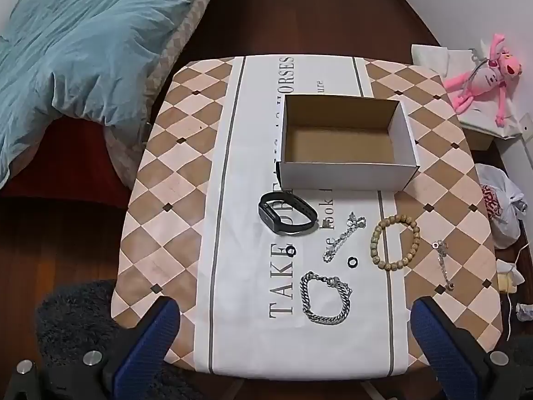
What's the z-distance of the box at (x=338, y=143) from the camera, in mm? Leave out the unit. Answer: 429
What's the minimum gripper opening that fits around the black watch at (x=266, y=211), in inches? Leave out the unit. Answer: 2.9
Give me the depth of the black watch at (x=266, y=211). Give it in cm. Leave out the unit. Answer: 35.4
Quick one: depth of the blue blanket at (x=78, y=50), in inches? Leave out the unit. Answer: 13.7
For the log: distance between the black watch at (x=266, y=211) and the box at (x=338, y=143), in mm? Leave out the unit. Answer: 168
